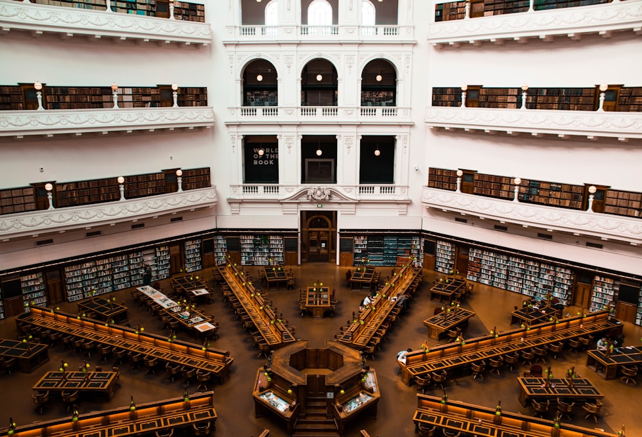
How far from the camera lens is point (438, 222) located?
26672 mm

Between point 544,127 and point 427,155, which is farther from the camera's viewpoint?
point 427,155

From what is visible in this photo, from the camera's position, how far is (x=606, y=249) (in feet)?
70.5

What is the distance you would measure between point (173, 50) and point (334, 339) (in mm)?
15517

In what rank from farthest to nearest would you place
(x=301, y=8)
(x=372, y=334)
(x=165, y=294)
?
(x=301, y=8)
(x=165, y=294)
(x=372, y=334)

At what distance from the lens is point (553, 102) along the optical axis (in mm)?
21984

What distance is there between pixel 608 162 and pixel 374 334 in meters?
11.8

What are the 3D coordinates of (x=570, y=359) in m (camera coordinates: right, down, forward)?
(9.11, 5.16, 18.91)

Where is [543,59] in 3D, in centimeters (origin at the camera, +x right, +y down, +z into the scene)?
(960, -687, 2233)

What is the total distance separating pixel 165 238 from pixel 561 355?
18321mm

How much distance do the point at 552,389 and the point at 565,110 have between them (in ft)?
37.9

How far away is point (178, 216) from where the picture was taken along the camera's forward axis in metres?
26.0

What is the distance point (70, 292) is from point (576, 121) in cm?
2282

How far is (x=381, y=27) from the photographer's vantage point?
1008 inches

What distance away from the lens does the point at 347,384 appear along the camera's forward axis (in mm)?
15492

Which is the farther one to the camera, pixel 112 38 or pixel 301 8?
pixel 301 8

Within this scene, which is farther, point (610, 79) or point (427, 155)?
point (427, 155)

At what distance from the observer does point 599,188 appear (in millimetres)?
21031

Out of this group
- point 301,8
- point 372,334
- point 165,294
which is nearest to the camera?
point 372,334

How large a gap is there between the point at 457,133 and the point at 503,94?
2.89 meters

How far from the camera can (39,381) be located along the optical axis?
15.8 m

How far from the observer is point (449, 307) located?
890 inches

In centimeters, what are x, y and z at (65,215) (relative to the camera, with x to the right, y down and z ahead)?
(-1066, -13, 2161)
